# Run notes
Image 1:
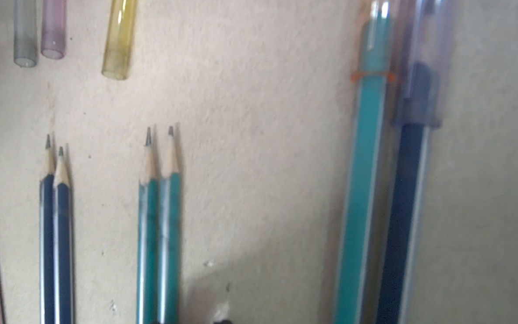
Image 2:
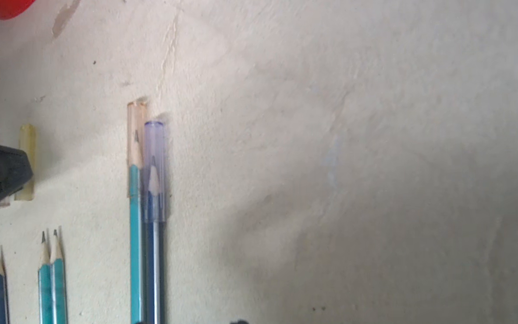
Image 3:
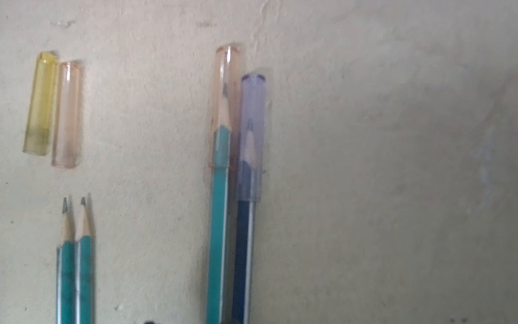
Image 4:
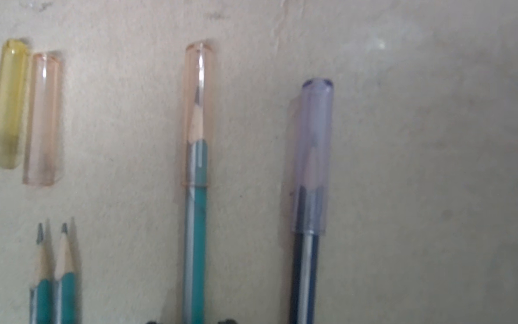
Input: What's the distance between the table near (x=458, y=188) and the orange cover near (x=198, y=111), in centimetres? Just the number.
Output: 8.9
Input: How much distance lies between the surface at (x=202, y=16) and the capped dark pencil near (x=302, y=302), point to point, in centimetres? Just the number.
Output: 10.3
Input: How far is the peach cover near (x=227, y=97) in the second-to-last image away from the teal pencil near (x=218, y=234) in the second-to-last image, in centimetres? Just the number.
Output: 5.5
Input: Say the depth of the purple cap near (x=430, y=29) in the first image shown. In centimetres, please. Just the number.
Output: 9.0
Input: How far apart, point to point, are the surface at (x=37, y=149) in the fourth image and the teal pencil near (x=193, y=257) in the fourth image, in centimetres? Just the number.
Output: 7.0
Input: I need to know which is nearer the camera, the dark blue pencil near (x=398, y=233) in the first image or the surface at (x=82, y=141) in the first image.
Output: dark blue pencil near (x=398, y=233) in the first image
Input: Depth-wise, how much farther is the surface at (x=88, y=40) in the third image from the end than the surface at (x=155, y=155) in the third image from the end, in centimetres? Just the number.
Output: 3.0
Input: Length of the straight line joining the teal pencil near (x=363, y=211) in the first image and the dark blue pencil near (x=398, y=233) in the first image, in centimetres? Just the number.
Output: 1.0
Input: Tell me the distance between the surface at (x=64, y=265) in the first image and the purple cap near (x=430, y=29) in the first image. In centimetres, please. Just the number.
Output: 14.7
